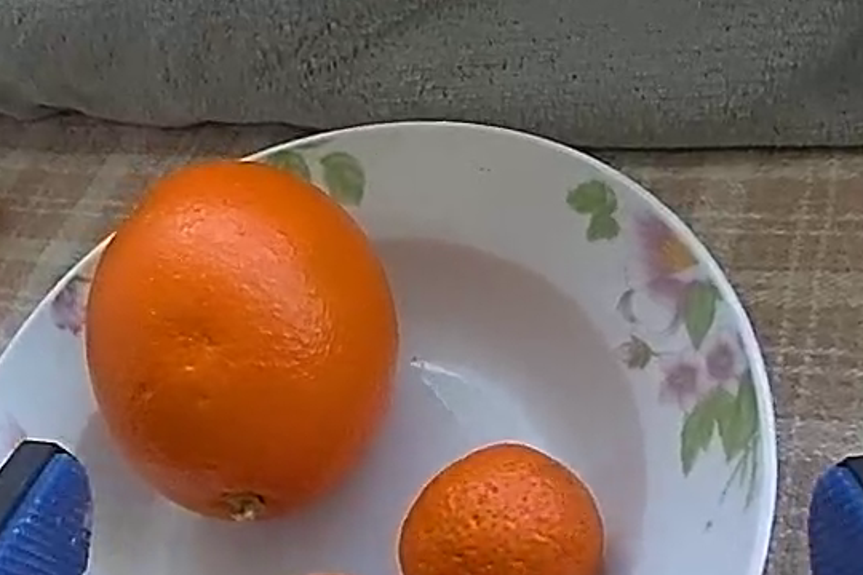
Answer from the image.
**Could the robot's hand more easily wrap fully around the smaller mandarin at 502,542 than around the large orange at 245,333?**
yes

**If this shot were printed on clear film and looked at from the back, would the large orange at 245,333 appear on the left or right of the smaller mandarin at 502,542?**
right

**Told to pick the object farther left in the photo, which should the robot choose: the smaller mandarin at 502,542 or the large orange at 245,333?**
the large orange

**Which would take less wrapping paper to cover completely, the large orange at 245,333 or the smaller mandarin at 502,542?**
the smaller mandarin

